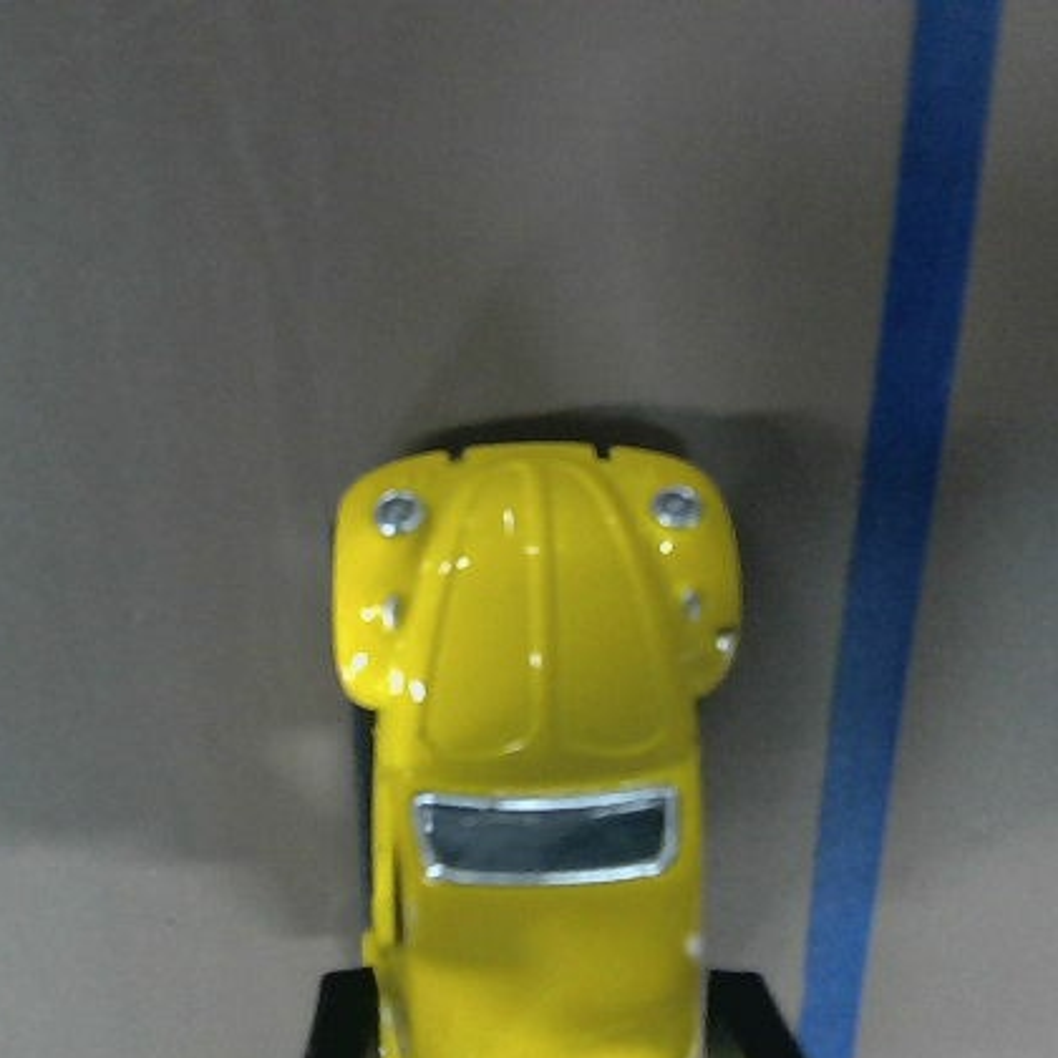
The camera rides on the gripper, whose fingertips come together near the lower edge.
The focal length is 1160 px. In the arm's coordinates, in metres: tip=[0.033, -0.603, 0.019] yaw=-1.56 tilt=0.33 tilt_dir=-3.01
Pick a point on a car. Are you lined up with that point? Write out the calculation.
Car: pixel (540, 590)
Where the gripper would land: (555, 1027)
Offset right in the picture ~ -0.002 m
Offset up in the picture ~ 0.066 m
Picture right, in the arm's axes = (cos(yaw), sin(yaw)) = (cos(-1.56), sin(-1.56)) = (0.011, -1.000)
Picture up, in the arm's axes = (-sin(yaw), cos(yaw)) = (1.000, 0.011)
Move = offset right * picture right + offset up * picture up = -0.002 * (0.011, -1.000) + 0.066 * (1.000, 0.011) = (0.066, 0.003) m
Goal = tip + move = (0.033, -0.603) + (0.066, 0.003) = (0.099, -0.600) m
Length of the move = sqrt(0.066**2 + 0.003**2) = 0.066 m
Lined up (within 0.02 m)? 0.066 >= 0.02, so no
